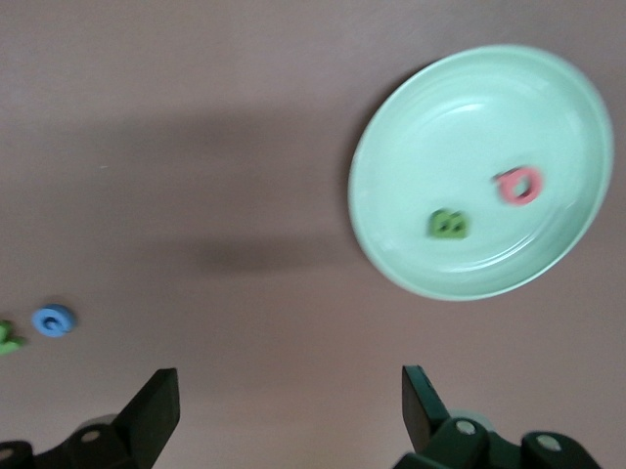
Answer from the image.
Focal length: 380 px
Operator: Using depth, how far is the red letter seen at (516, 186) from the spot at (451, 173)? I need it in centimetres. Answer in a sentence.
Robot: The 3D distance between the red letter seen at (516, 186) and the spot at (451, 173) comes to 5.5 centimetres.
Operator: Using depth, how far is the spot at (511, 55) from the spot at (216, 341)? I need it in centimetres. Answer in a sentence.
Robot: The 3D distance between the spot at (511, 55) and the spot at (216, 341) comes to 34.3 centimetres.
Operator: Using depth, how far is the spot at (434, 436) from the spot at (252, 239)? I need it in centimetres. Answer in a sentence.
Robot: The 3D distance between the spot at (434, 436) and the spot at (252, 239) comes to 24.9 centimetres.
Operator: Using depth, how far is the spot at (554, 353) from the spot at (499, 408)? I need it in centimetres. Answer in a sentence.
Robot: The 3D distance between the spot at (554, 353) and the spot at (499, 408) comes to 8.4 centimetres.
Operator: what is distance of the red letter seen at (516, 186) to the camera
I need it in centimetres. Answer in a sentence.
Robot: The camera is separated from the red letter seen at (516, 186) by 30.9 centimetres.
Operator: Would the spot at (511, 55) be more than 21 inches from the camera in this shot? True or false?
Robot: False.
